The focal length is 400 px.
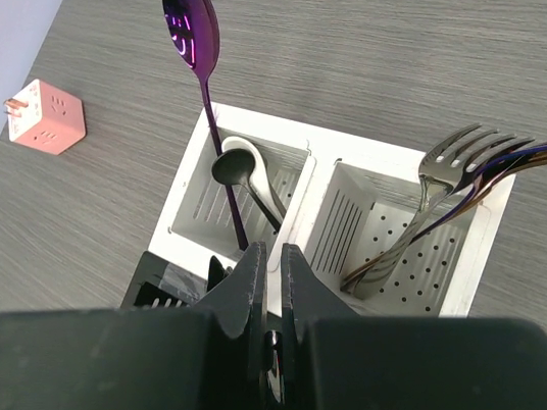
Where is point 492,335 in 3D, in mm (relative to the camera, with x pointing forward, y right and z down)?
(33, 18, 11)

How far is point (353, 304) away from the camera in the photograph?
1.034ft

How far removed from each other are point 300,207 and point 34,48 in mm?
583

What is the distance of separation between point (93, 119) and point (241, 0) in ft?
0.769

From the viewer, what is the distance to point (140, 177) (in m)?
0.452

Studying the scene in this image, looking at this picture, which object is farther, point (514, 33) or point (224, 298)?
point (514, 33)

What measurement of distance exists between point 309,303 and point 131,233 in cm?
38.8

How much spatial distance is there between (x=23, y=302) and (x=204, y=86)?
1.331 ft

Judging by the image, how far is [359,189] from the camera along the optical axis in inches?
10.58

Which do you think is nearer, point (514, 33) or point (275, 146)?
point (275, 146)

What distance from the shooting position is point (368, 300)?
12.40 inches

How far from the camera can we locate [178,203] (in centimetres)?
25.9

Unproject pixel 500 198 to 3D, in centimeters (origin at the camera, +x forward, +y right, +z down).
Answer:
(18.1, 10.5, -0.3)

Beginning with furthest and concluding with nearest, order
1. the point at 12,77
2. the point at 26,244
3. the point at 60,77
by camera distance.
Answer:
the point at 12,77 → the point at 60,77 → the point at 26,244

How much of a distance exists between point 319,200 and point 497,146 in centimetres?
9.1

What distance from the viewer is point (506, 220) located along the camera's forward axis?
0.292 metres

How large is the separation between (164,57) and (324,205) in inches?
13.68

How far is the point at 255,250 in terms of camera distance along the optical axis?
5.31 inches

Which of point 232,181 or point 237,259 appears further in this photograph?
point 232,181

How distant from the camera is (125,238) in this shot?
0.443 metres

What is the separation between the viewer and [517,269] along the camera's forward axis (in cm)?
28.2

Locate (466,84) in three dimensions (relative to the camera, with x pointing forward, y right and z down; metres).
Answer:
(0.324, 0.160, -0.100)

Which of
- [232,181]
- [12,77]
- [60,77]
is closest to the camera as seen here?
[232,181]
